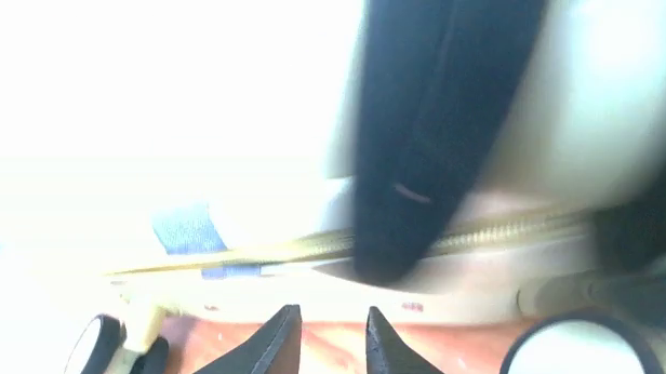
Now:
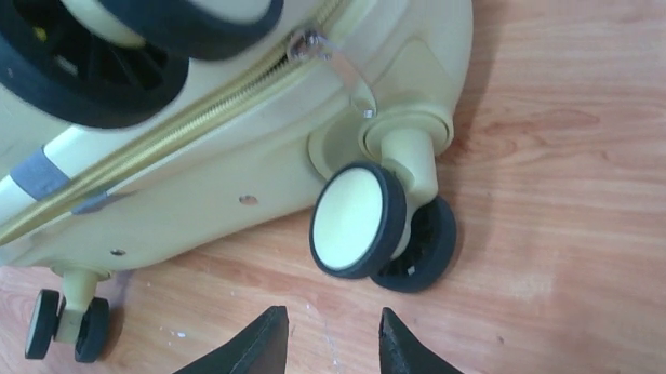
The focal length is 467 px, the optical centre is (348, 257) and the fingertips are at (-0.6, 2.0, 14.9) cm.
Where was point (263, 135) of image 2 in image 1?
[495, 269]
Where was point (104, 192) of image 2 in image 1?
[258, 268]
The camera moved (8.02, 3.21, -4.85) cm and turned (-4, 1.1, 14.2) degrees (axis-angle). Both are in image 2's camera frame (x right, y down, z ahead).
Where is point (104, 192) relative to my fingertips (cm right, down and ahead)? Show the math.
Match in image 1: (258, 268)
Lens distortion: small
Without the rotation = (258, 268) rotated by (4, -1.1, -14.2) degrees = (250, 259)
Parallax in x = 250 − 104 = 146 px
Pixels from centre = 250 − 348 = -98 px
Depth = (focal length × move right − pixels from centre × move ahead) ÷ parallax = (467 × 8.02 − (-98) × (-4.85)) ÷ 146 = (3745.34 − 475.3) ÷ 146 = 3270.04 ÷ 146 = 22.4 cm
Right of the camera = (x − centre x) × depth ÷ focal length = (104 − 348) × 22.4 ÷ 467 = -11.7 cm
Down from the camera = (y − centre y) × depth ÷ focal length = (192 − 257) × 22.4 ÷ 467 = -3.1 cm
Offset = (right, down, depth) − fingertips = (-11.7, -3.1, 22.4) − (-0.6, 2.0, 14.9) = (-11.1, -5.1, 7.5) cm
If I closed now, would that point be between the fingertips? no
